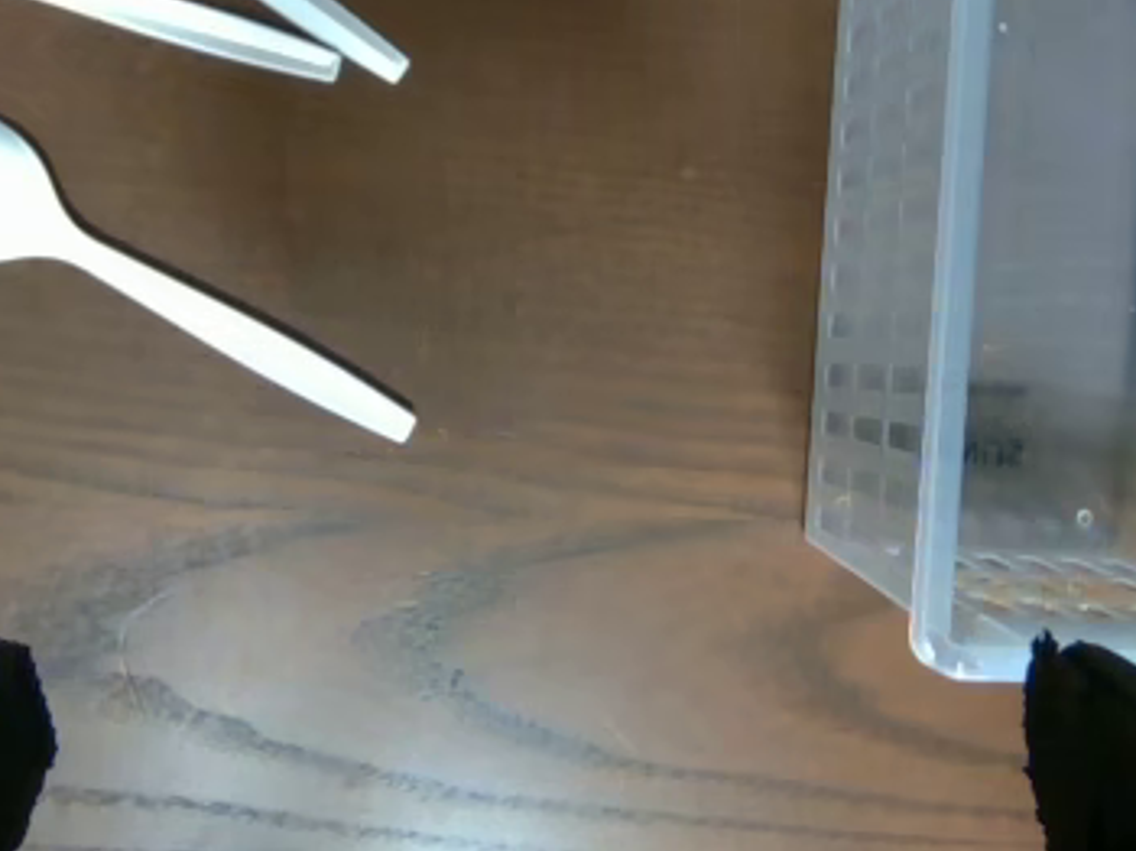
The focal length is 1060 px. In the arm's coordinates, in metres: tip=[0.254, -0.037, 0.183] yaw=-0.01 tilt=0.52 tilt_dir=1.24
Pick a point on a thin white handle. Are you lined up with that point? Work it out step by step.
Thin white handle: pixel (215, 323)
Where the gripper would land: (394, 472)
Error right in the picture ~ -0.047 m
Error up in the picture ~ 0.041 m
Picture right, in the arm's axes = (cos(yaw), sin(yaw)) = (cos(-0.01), sin(-0.01)) = (1.000, -0.010)
Picture up, in the arm's axes = (-sin(yaw), cos(yaw)) = (0.010, 1.000)
Move = error right * picture right + error up * picture up = -0.047 * (1.000, -0.010) + 0.041 * (0.010, 1.000) = (-0.047, 0.041) m
Goal = tip + move = (0.254, -0.037) + (-0.047, 0.041) = (0.207, 0.004) m
Distance to move = sqrt((-0.047)**2 + 0.041**2) = 0.062 m
Lined up (within 0.02 m)? 0.062 >= 0.02, so no
